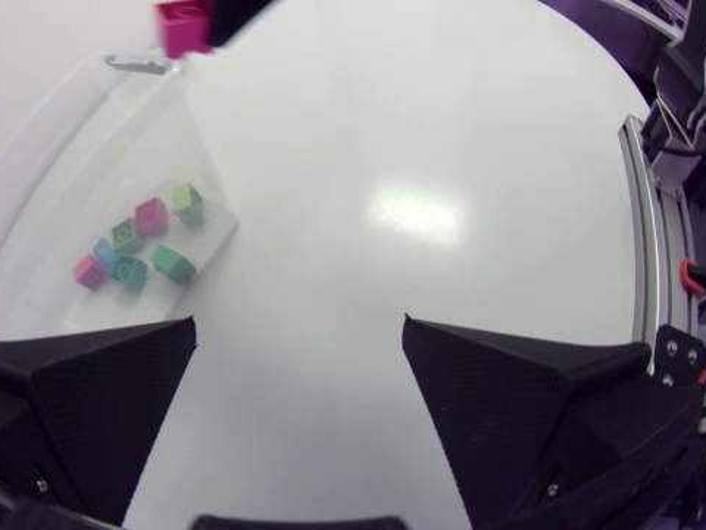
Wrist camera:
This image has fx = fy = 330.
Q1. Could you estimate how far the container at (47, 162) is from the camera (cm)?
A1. I'd say 20.8 cm.

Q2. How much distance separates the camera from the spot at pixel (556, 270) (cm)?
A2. 26.7 cm from the camera.

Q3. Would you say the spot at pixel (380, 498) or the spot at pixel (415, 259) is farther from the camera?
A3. It would be the spot at pixel (415, 259).

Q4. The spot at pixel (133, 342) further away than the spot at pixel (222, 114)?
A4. no

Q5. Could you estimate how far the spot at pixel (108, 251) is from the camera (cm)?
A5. That's 17.7 cm.

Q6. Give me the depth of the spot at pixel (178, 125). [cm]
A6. 18.5 cm from the camera.

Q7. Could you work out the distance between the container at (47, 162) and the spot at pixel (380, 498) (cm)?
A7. Roughly 41.8 cm in a straight line.

